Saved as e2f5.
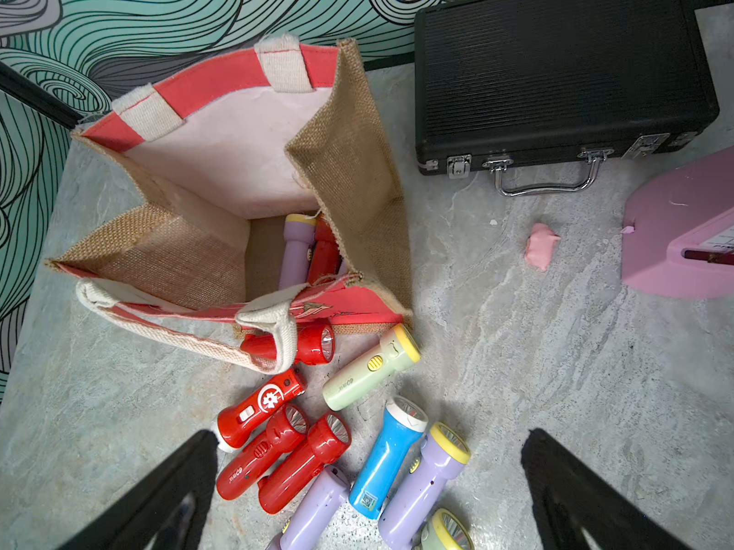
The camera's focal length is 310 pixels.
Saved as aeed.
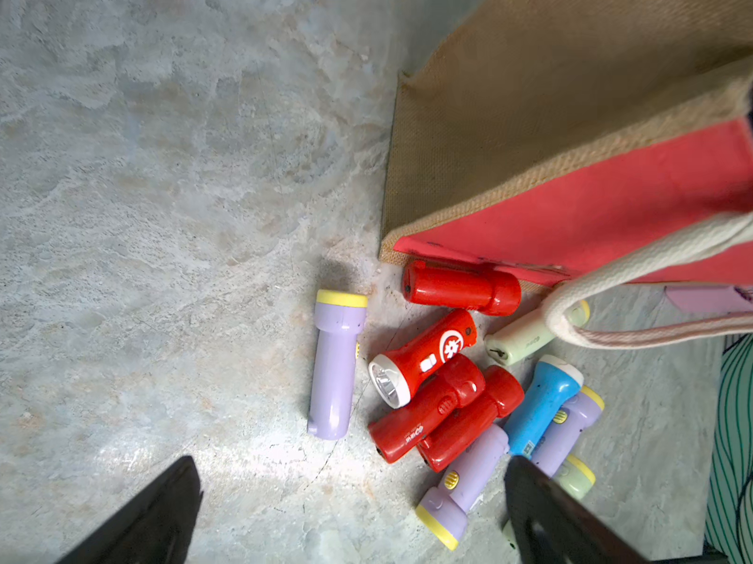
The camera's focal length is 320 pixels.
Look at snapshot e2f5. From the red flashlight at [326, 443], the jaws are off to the right as seen in the photo.
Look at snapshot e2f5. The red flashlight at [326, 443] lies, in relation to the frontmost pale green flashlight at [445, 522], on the left side of it in the image.
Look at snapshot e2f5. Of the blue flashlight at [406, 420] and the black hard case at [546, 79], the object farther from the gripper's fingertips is the black hard case.
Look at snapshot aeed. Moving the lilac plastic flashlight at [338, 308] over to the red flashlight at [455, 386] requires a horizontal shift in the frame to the right.
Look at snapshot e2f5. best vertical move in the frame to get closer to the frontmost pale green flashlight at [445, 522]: down
